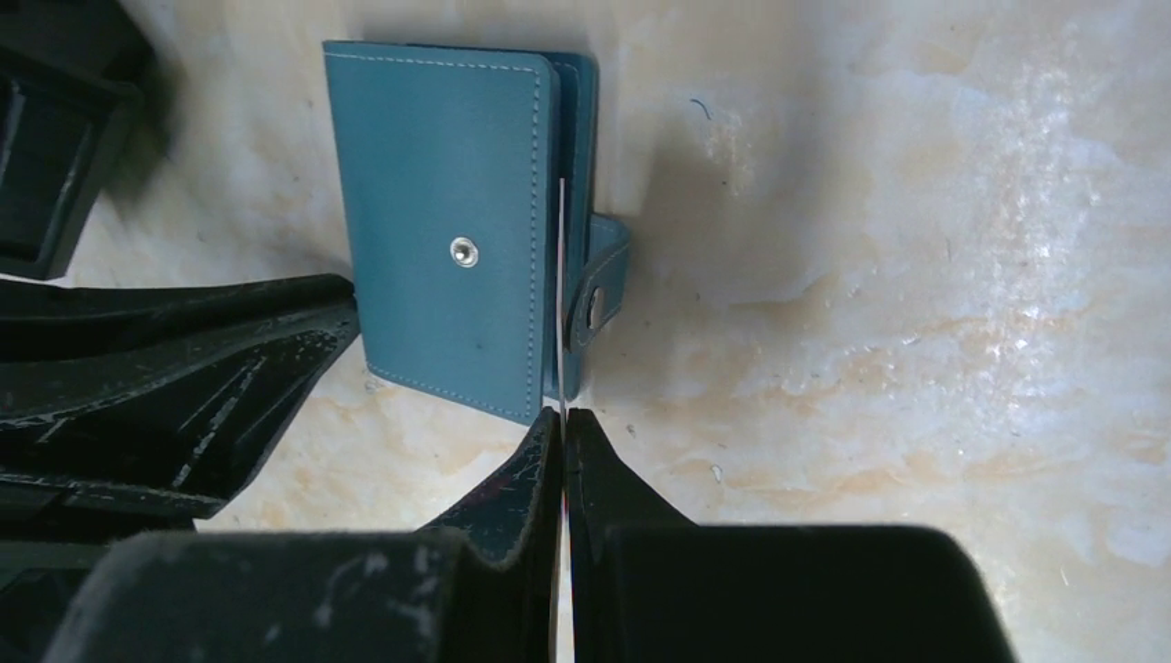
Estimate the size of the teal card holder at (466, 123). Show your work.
Real span ≈ 10.4 cm
Opposite edges: (463, 49), (512, 418)
Span in the image = √((512 − 463)² + (418 − 49)²) = 372 px
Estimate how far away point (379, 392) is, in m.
0.240
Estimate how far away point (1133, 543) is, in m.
0.148
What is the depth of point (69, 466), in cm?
15.9
